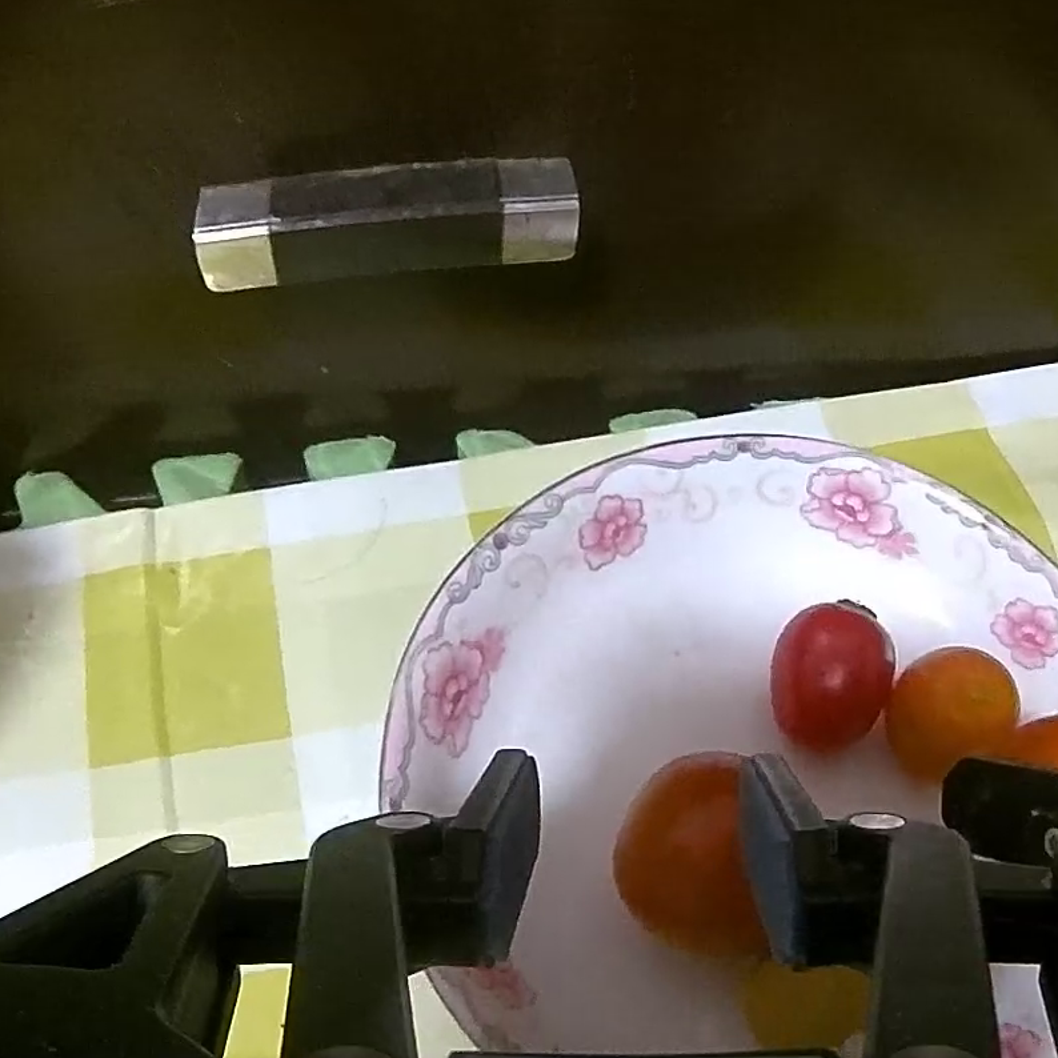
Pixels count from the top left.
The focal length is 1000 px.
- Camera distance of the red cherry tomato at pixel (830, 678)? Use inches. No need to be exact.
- Roughly 9 inches.
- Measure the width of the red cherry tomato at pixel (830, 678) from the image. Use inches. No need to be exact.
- About 1 inch, judging by the image.
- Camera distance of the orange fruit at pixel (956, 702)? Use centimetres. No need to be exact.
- 22 centimetres or so.
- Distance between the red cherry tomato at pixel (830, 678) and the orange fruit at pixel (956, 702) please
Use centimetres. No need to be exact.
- Best guess: 3 centimetres.
